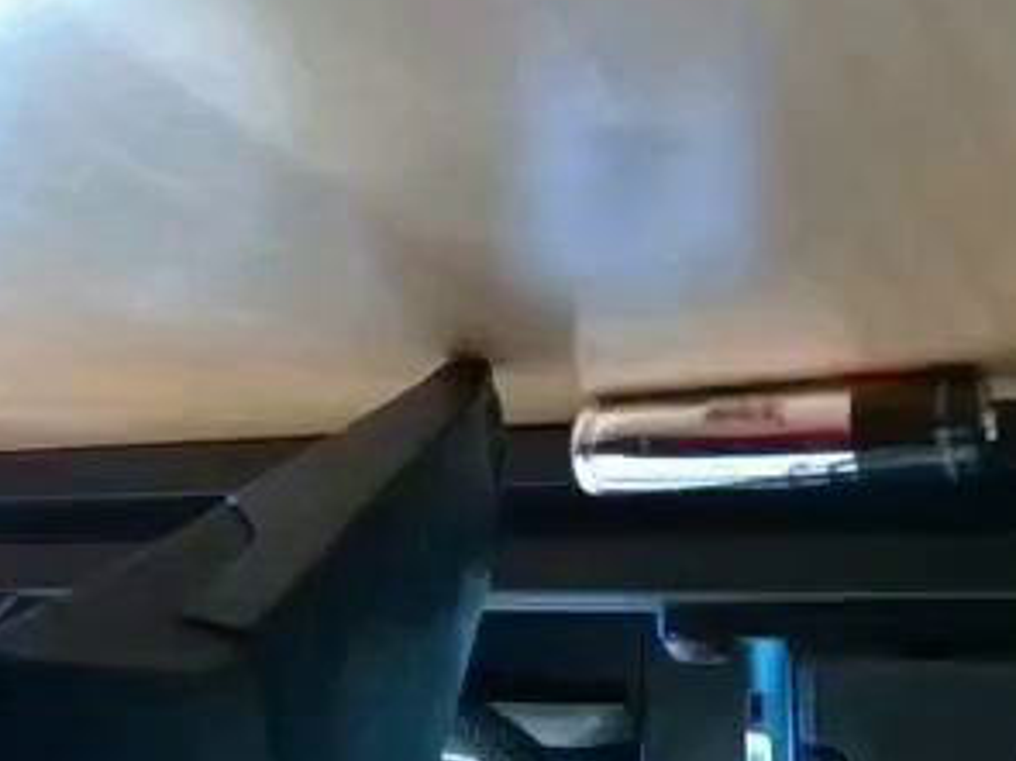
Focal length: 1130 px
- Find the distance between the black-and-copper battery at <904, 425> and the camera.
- 10.7 cm
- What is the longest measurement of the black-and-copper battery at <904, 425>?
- 4.2 cm
